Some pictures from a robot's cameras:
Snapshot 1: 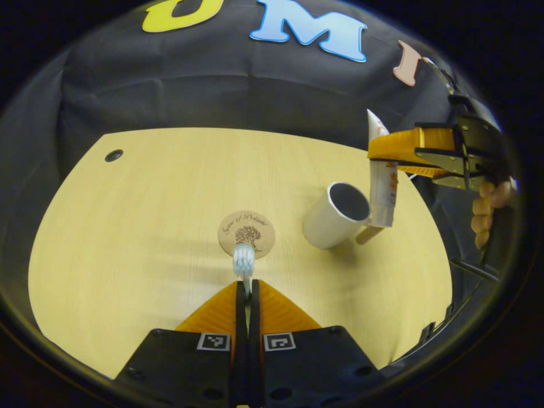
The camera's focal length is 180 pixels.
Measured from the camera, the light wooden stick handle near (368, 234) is 12.3 in away.
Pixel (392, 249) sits 15.2 in from the camera.
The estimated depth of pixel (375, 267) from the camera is 13.6 in.
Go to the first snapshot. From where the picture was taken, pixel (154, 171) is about 15.3 in away.
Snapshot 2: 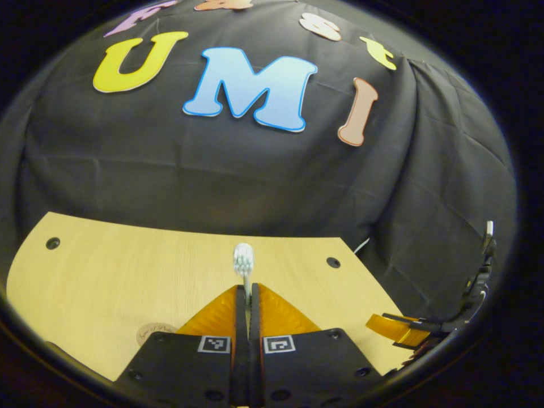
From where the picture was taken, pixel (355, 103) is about 25.3 in away.
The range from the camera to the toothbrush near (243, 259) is 4.2 in.
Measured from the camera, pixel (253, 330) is 2.9 in away.
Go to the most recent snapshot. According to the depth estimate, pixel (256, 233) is 30.0 in from the camera.
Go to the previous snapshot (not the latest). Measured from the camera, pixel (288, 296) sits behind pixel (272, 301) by 6.7 in.
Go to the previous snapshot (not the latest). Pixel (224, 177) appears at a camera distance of 16.7 in.
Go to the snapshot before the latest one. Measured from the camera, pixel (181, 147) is 18.7 in away.
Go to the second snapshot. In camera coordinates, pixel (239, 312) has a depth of 3.6 in.
